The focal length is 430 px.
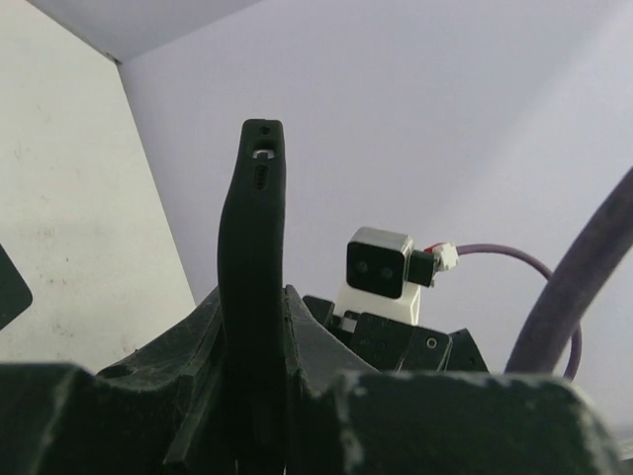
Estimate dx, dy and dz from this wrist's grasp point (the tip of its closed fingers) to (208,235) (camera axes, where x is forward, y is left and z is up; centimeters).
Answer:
(65.7, 18.8, 2.4)

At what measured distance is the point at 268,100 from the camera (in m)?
0.807

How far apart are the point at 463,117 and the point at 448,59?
0.353ft

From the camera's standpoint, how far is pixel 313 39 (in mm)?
806

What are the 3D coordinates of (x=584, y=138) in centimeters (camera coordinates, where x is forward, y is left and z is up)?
(80.5, -47.1, 17.6)

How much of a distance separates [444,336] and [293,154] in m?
0.592

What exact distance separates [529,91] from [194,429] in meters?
0.887

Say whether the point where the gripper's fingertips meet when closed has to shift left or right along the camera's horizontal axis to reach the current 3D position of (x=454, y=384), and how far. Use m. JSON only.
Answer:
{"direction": "right", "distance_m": 0.031}

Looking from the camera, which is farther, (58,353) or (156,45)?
(156,45)

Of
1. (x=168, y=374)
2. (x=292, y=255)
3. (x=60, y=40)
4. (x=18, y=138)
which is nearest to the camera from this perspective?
(x=168, y=374)

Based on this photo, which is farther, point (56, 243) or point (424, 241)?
point (424, 241)

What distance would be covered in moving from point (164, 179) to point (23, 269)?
45.1cm

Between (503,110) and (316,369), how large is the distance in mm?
838

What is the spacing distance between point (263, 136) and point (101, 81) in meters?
0.719

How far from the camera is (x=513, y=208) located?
80.5cm

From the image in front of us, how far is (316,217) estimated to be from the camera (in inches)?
31.61

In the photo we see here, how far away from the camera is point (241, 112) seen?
808 millimetres

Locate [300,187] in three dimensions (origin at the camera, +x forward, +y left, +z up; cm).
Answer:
(80.4, 3.3, 9.3)

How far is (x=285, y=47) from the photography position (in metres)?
0.807

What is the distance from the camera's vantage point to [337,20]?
805 millimetres

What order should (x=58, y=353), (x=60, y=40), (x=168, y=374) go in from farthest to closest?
1. (x=60, y=40)
2. (x=58, y=353)
3. (x=168, y=374)

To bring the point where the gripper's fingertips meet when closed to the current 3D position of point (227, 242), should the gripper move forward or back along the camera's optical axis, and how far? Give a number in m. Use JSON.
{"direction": "back", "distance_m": 0.066}

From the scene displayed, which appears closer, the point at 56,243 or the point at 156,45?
the point at 56,243

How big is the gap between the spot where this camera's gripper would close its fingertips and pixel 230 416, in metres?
0.061

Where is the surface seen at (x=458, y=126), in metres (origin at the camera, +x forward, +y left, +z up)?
(0.803, -0.254, 0.201)

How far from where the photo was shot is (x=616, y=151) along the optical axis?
805 millimetres

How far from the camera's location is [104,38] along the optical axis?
730mm
